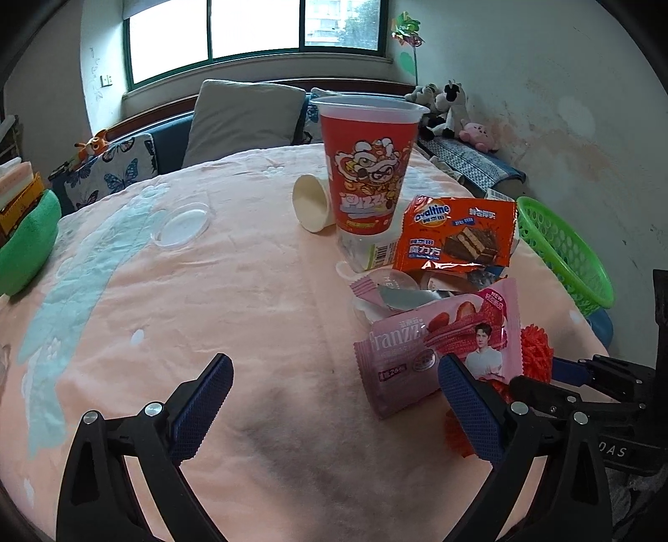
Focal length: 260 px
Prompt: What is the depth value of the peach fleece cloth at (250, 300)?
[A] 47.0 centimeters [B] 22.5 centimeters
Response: B

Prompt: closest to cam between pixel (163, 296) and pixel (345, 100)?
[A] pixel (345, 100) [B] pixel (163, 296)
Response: A

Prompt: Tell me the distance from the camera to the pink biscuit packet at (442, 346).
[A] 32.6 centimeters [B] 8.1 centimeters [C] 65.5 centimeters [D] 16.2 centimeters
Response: D

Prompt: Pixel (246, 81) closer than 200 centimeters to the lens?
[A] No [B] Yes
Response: B

